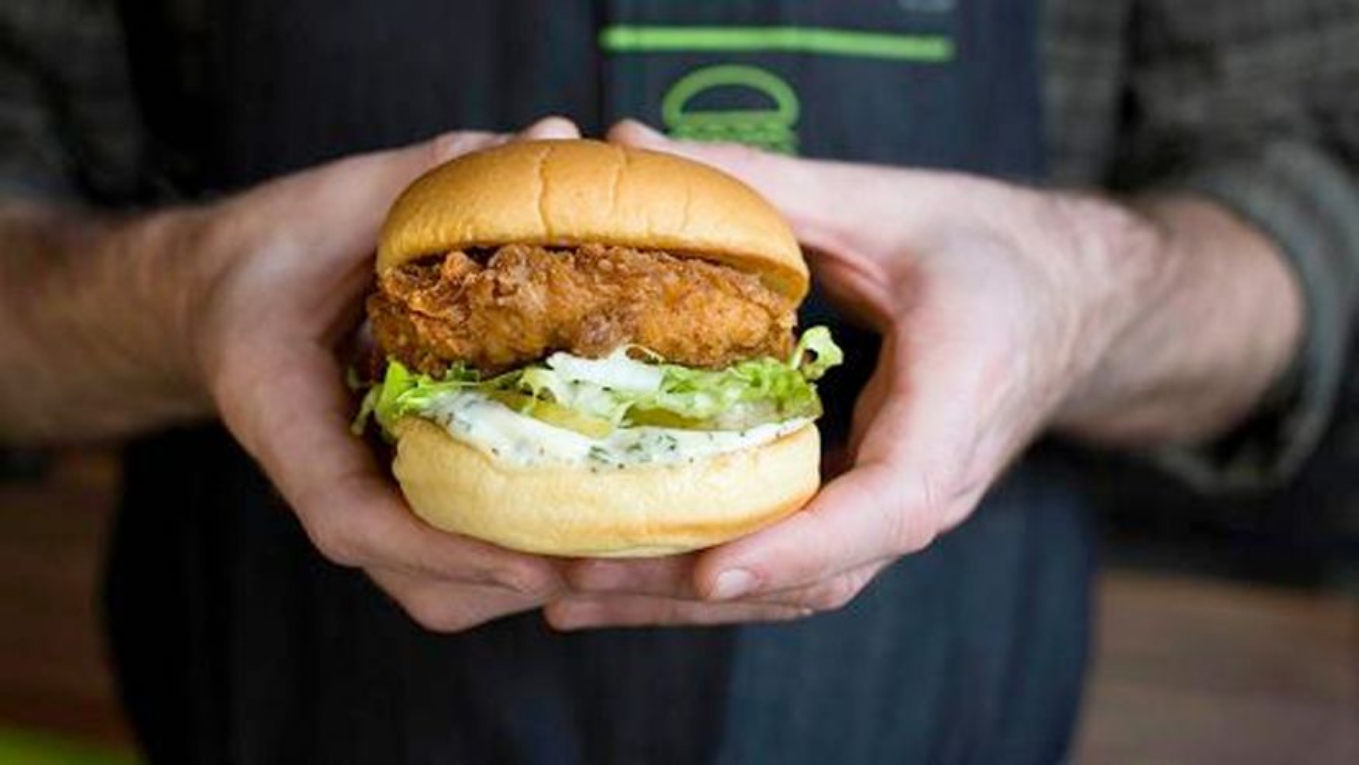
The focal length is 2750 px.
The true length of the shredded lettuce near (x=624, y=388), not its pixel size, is 5 inches.
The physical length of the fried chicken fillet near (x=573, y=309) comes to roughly 4 inches.
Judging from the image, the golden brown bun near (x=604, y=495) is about 4 inches long.
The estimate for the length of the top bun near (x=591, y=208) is 4 inches.
